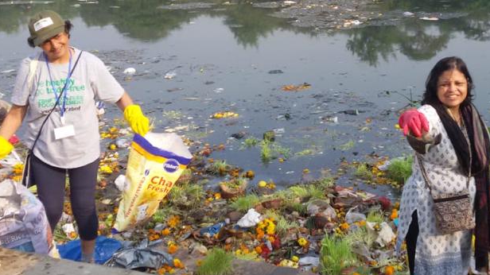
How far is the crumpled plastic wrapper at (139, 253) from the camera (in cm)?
330.1
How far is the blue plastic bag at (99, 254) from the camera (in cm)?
366.4
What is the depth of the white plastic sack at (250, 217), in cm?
398.2
